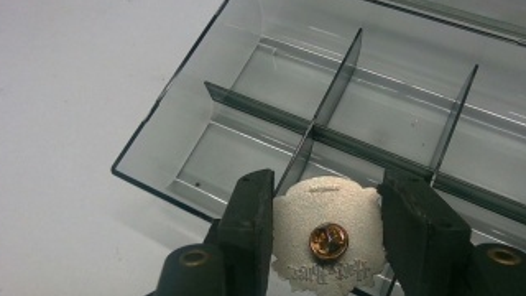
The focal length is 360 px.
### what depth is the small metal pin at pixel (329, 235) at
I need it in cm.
9.7

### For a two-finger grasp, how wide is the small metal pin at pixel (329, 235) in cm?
1.0

